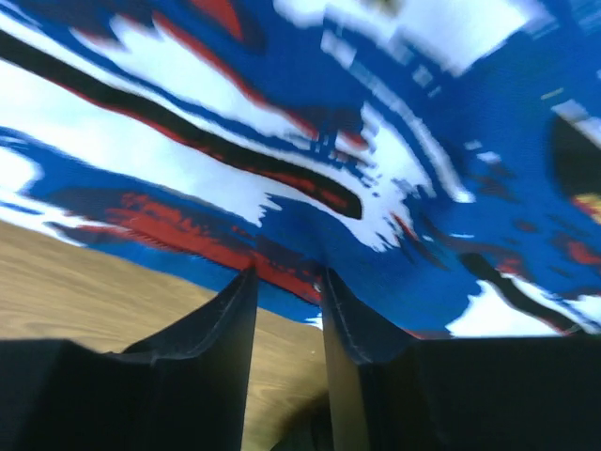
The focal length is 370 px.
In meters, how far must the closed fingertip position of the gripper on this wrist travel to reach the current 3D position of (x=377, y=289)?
0.04

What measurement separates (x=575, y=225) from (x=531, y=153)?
4.4cm

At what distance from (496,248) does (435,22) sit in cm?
9.4

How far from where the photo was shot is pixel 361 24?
9.1 centimetres

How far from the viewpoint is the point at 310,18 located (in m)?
0.09

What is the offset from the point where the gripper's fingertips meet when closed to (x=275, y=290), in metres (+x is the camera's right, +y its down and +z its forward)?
(-0.006, 0.008, 0.013)

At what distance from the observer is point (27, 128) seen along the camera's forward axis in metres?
0.11

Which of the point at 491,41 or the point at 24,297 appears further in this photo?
the point at 24,297

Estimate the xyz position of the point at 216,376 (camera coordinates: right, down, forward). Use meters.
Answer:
(-0.018, 0.032, 0.078)

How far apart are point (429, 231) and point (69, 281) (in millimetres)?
151

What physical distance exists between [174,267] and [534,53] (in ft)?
0.46

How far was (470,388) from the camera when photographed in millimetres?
31

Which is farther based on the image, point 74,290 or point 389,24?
point 74,290

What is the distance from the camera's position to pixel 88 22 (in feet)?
0.29

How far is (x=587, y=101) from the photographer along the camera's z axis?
10.7 cm

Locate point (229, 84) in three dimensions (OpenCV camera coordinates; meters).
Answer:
(-0.020, -0.039, 0.101)

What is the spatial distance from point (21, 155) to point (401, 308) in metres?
0.16

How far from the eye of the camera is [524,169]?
12.2cm

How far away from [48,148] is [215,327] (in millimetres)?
79

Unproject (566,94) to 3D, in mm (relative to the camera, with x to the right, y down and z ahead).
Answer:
(76, -38, 105)

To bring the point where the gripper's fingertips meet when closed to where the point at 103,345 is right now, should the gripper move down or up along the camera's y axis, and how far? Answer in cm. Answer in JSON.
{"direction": "down", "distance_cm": 4.1}

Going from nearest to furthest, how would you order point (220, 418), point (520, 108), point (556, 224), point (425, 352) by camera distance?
point (425, 352), point (220, 418), point (520, 108), point (556, 224)

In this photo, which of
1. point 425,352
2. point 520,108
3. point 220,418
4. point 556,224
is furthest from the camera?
point 556,224

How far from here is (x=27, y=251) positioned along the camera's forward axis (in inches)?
5.67

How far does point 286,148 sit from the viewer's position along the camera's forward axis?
115 millimetres

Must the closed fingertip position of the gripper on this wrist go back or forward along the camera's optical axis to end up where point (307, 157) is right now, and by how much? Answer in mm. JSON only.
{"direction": "back", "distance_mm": 31}

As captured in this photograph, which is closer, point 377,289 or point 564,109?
point 564,109
